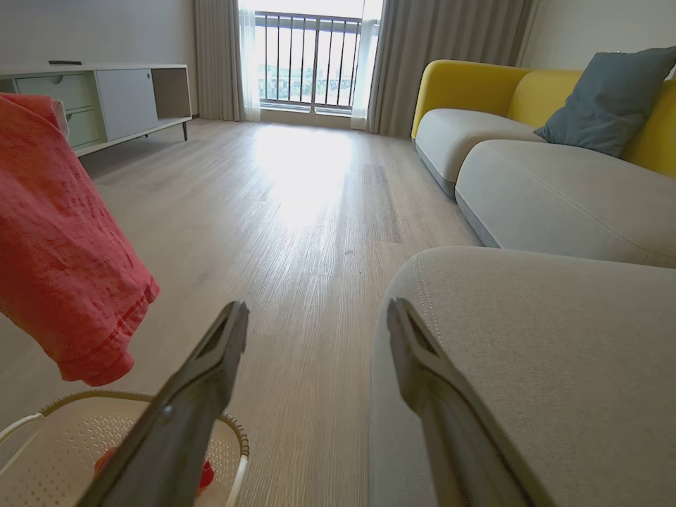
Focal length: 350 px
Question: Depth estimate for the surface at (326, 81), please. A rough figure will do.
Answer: about 326 centimeters

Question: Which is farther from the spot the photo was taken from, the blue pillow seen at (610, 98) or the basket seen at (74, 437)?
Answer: the blue pillow

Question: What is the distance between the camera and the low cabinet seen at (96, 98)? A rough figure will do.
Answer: about 143 centimeters

